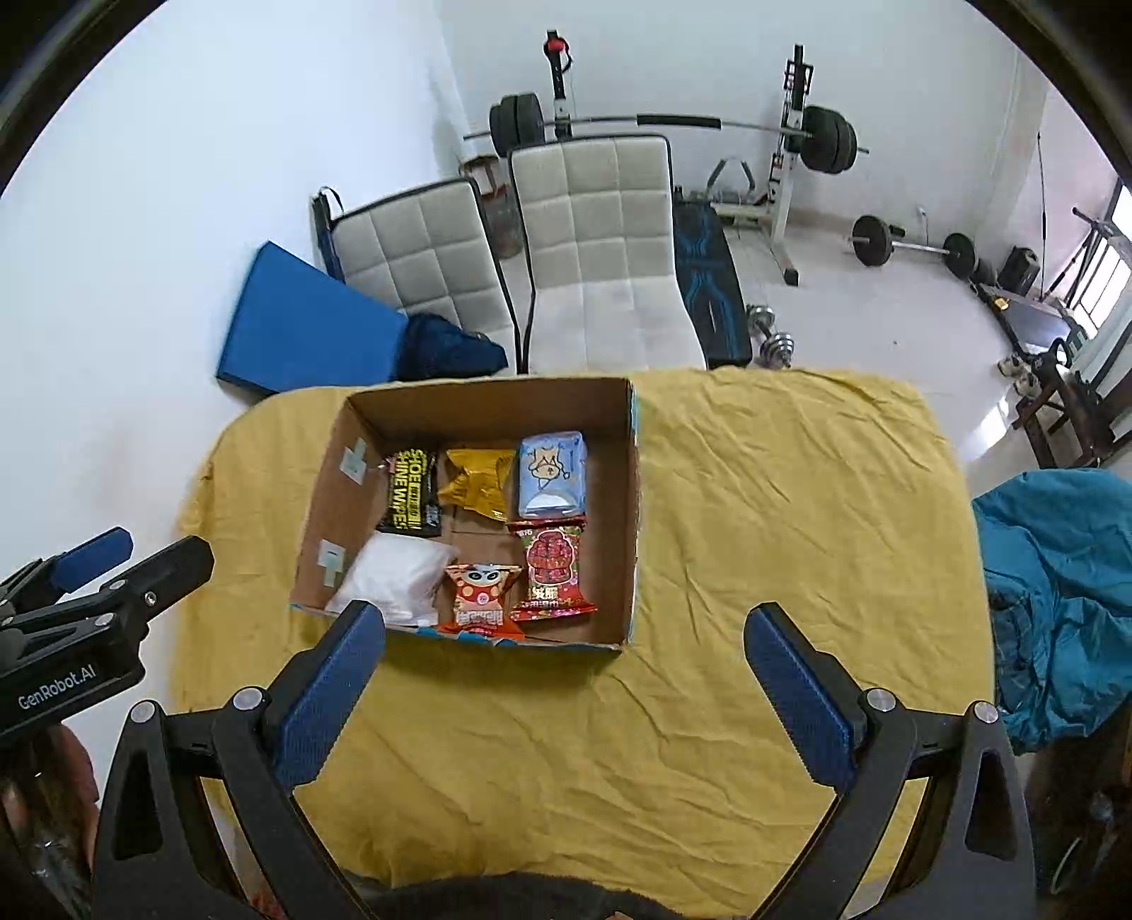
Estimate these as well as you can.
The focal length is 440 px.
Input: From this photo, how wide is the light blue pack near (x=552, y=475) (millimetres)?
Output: 70 mm.
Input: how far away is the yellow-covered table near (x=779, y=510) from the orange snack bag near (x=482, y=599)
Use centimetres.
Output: 32.5 cm.
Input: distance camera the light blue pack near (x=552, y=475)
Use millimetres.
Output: 444 mm.
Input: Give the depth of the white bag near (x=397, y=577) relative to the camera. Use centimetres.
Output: 38.9 cm.
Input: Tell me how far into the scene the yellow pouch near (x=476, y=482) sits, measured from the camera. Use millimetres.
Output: 448 mm.
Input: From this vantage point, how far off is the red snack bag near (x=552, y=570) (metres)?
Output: 0.404 m.
